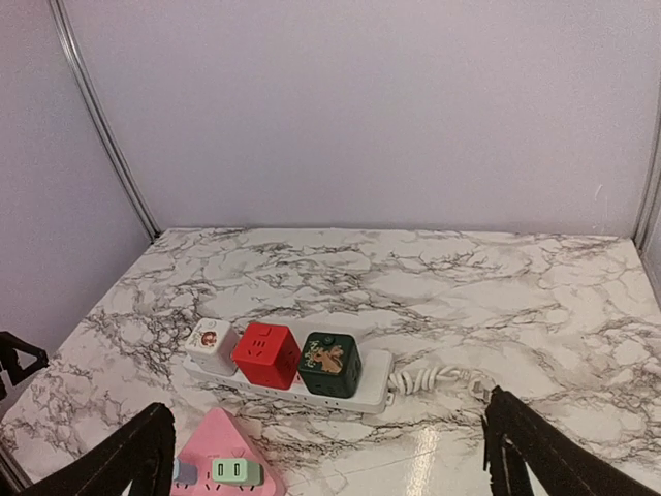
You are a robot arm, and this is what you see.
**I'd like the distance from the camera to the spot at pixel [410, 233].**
Depth: 26.3 inches.

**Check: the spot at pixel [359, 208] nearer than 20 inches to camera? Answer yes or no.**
no

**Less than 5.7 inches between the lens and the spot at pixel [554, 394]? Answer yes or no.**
no

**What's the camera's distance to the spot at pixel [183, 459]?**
I'd say 13.8 inches.

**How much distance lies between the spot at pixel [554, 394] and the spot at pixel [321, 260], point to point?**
Around 17.8 inches, point to point.

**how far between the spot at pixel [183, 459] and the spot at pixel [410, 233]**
About 21.2 inches, straight-line.

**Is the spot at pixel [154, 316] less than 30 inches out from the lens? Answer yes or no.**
yes

